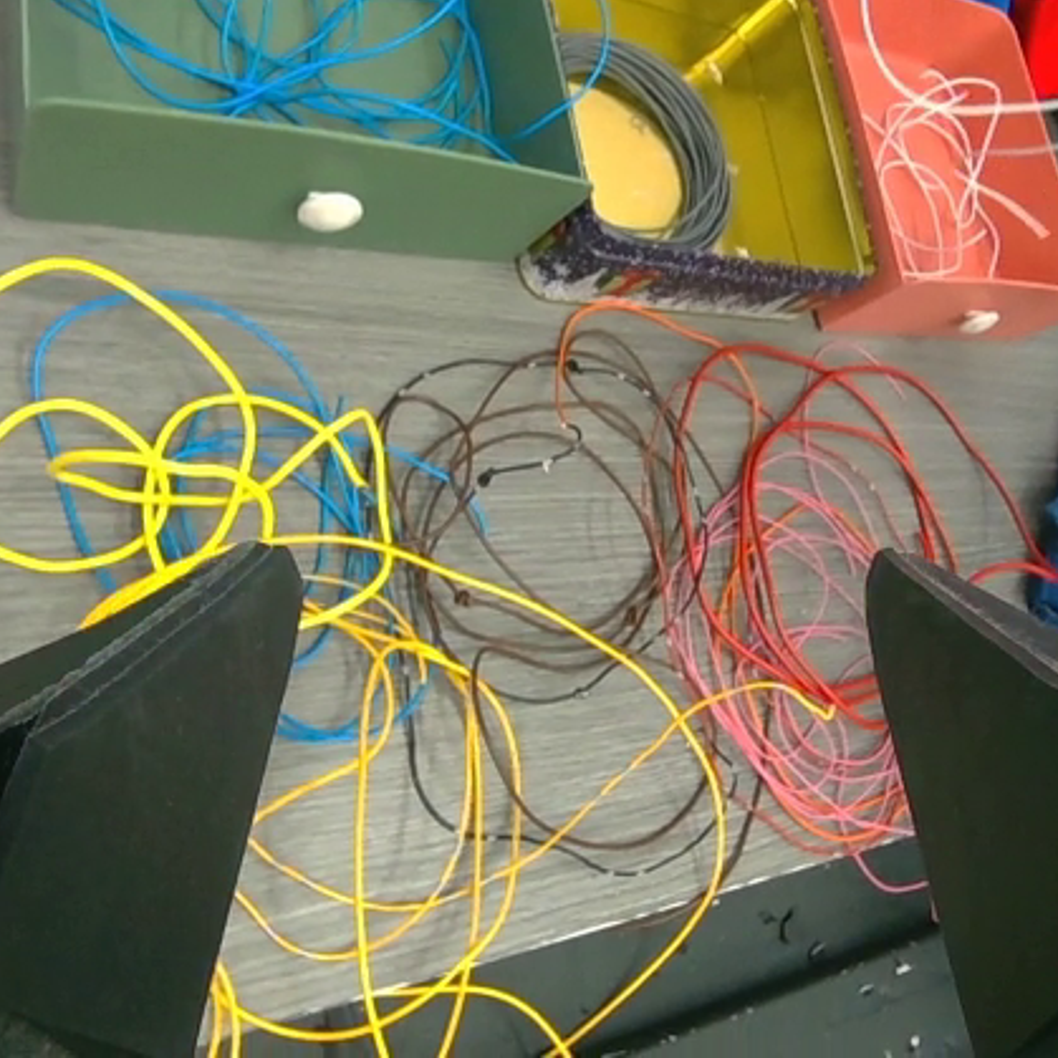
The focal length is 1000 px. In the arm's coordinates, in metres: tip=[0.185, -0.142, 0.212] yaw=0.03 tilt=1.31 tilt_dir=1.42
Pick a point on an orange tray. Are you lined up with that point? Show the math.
Orange tray: at (1008, 294)
Spot straight below the gripper: (229, 716)
Offset right in the image ≈ 0.351 m
Offset up in the image ≈ 0.230 m
Image right, in the arm's axes = (cos(yaw), sin(yaw)) = (cos(0.03), sin(0.03)) = (1.000, 0.030)
Image up, in the arm's axes = (-sin(yaw), cos(yaw)) = (-0.030, 1.000)
Move = offset right * image right + offset up * image up = 0.351 * (1.000, 0.030) + 0.230 * (-0.030, 1.000) = (0.344, 0.241) m
New position = tip + move = (0.185, -0.142) + (0.344, 0.241) = (0.529, 0.099) m
Length of the move = sqrt(0.344^2 + 0.241^2) = 0.420 m
Lined up (within 0.02 m)? 0.420 >= 0.02, so no
